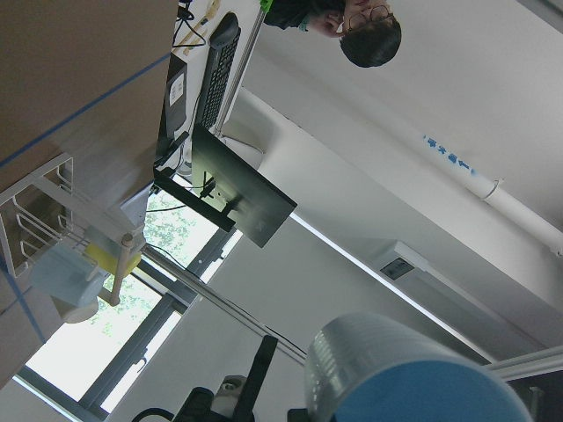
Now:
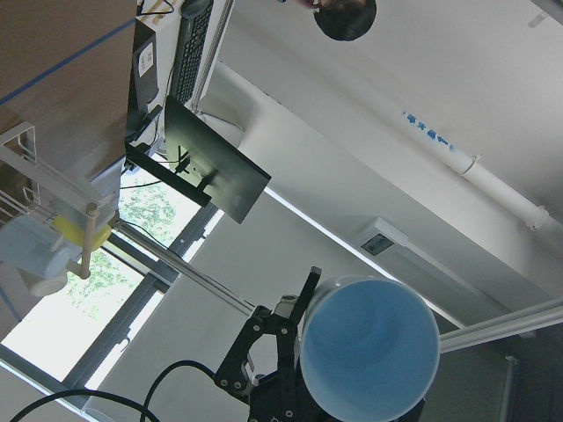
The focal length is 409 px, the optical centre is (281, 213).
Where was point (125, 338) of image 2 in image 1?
[142, 359]
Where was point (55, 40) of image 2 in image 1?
[97, 75]
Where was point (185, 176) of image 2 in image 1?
[209, 200]
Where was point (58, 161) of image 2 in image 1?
[91, 188]
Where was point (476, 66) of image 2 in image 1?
[497, 91]
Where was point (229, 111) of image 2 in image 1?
[249, 134]
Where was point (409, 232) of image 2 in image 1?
[430, 257]
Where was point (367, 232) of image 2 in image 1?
[386, 255]
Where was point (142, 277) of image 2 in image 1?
[160, 297]
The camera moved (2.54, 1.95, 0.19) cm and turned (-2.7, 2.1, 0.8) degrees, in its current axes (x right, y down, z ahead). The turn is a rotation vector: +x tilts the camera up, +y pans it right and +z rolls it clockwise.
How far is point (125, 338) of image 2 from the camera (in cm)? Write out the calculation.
In image 1: (142, 359)
Lens distortion: small
With the camera's turn undone = (142, 359) rotated by (2.7, -2.1, -0.8) degrees = (129, 341)
Shift in x = 129 − 125 = 4 px, too small to triangulate
Depth by eye ≈ 247.2 cm
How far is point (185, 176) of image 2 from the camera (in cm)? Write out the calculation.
In image 1: (209, 200)
Lens distortion: small
With the camera's turn undone = (209, 200) rotated by (2.7, -2.1, -0.8) degrees = (193, 182)
Shift in x = 193 − 185 = 8 px, too small to triangulate
Depth by eye ≈ 134.3 cm
